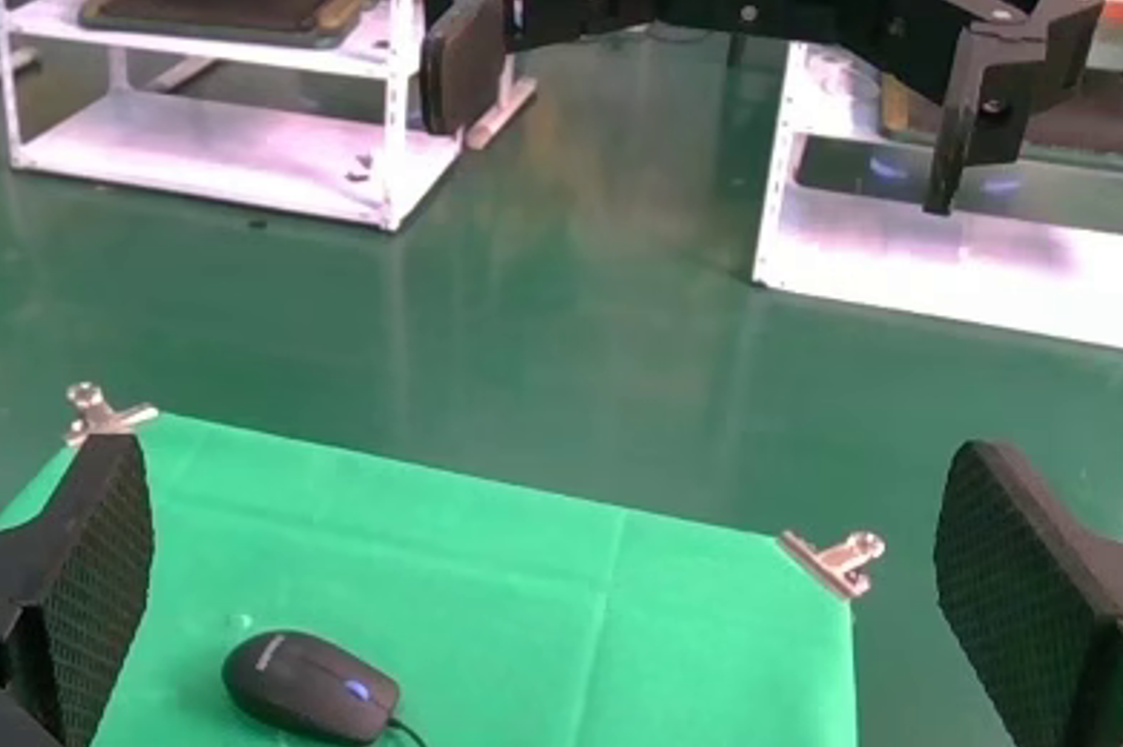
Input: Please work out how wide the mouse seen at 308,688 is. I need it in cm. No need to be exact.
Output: 5
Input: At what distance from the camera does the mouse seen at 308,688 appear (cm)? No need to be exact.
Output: 70
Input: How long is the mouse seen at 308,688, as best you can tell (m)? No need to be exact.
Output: 0.10
